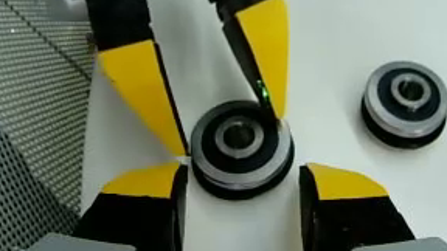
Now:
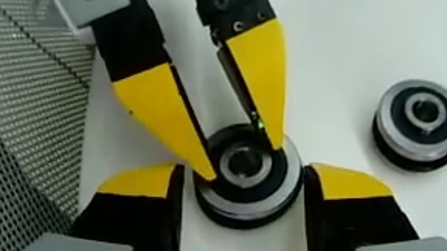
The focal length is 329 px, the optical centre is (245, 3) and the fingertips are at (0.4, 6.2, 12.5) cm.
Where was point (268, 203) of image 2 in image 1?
[259, 173]
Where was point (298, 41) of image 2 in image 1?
[293, 25]
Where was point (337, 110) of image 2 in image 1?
[328, 91]
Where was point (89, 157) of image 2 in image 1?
[91, 149]
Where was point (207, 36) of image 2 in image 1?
[212, 13]
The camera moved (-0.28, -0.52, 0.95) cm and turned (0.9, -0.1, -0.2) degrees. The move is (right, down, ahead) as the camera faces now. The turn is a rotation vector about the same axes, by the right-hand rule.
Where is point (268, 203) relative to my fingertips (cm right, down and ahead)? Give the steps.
Same point in image 1: (259, 173)
Lens distortion: too large to triangulate
Depth by eye ≈ 10.1 cm
Right of the camera ≈ 0.8 cm
Down from the camera ≈ 7.1 cm
Offset = (right, down, depth) − fingertips = (0.8, 7.1, 10.1) − (0.4, 6.2, 12.5) = (0.4, 0.9, -2.4) cm
If I closed now, would that point be between the fingertips? yes
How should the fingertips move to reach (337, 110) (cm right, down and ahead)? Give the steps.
Same point in image 1: (328, 91)
Lens distortion: too large to triangulate
Depth by eye ≈ 15.2 cm
Right of the camera ≈ 4.6 cm
Down from the camera ≈ 5.3 cm
Offset = (right, down, depth) − fingertips = (4.6, 5.3, 15.2) − (0.4, 6.2, 12.5) = (4.2, -0.9, 2.7) cm
If I closed now, would that point be between the fingertips? no
